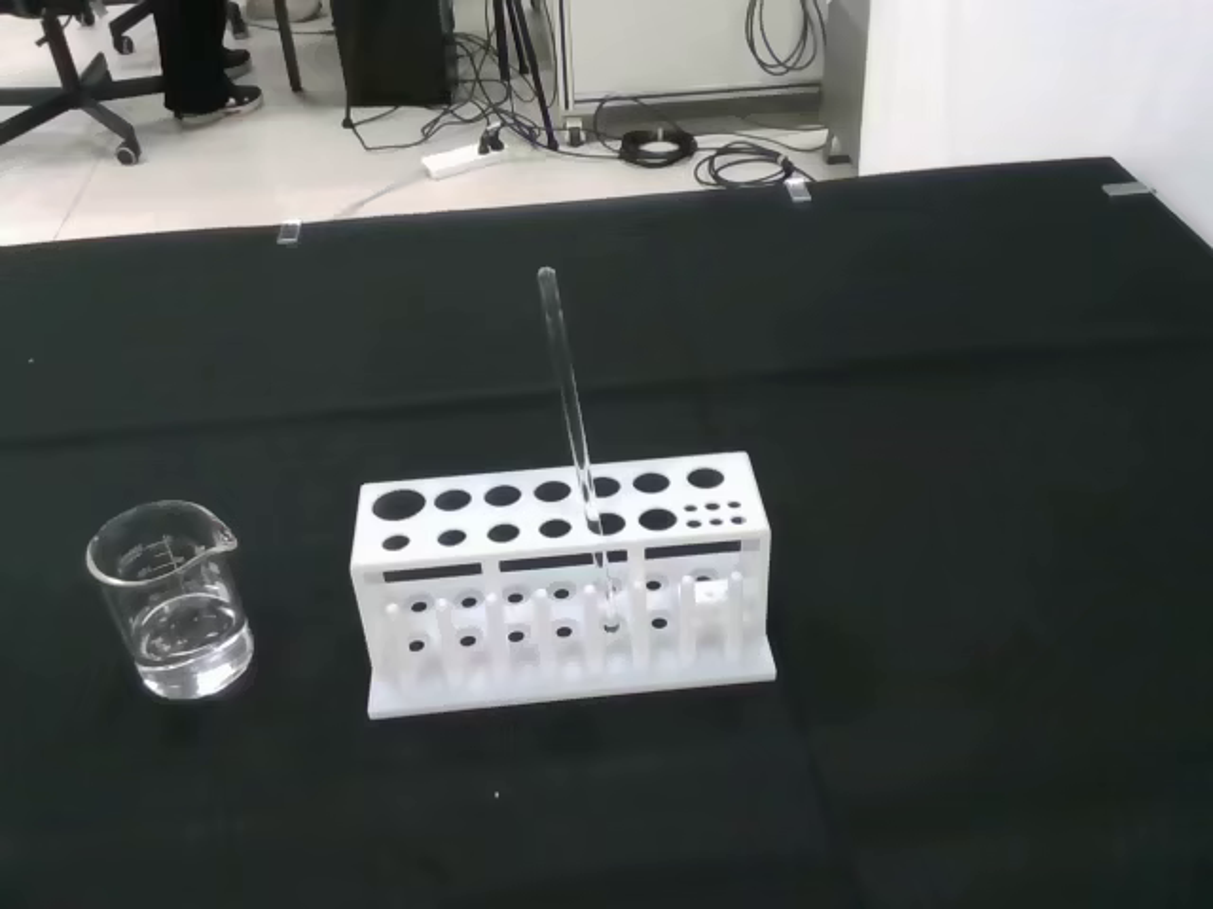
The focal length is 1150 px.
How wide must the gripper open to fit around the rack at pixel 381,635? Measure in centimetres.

13.0 cm

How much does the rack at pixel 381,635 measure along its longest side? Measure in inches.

8.9 in

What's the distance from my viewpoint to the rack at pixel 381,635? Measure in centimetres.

64.4 cm

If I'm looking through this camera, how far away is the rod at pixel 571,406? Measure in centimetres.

58.6 cm

